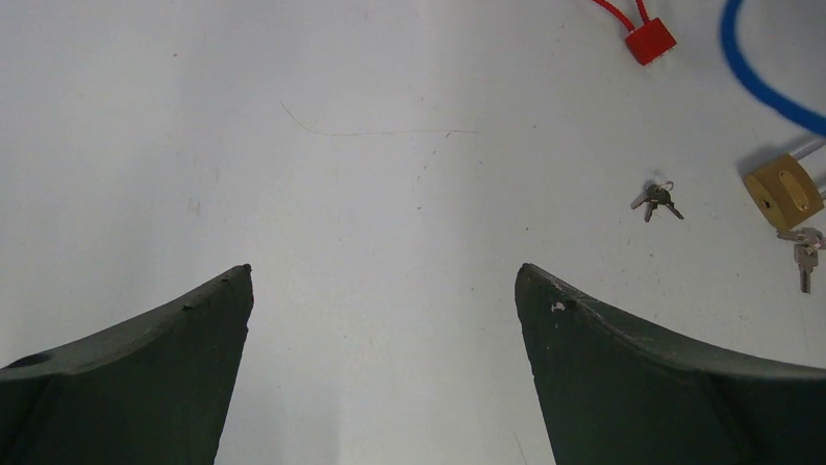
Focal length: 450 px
Going to the brass padlock @ (781, 187) and then back again, does the gripper move leftward first, in the camera's view? -> no
Suppose another picture is butted against this photo's left edge. Is the key @ (805, 254) nearer that shared border than the opposite edge? -> no
